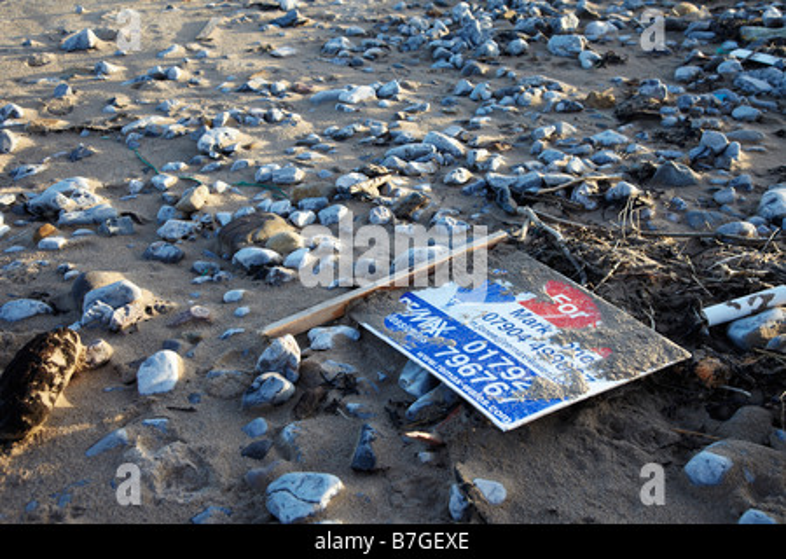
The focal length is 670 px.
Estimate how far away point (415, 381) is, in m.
2.178
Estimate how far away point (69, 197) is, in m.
3.377
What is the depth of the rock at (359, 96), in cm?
464.1
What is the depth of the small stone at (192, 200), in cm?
334.4
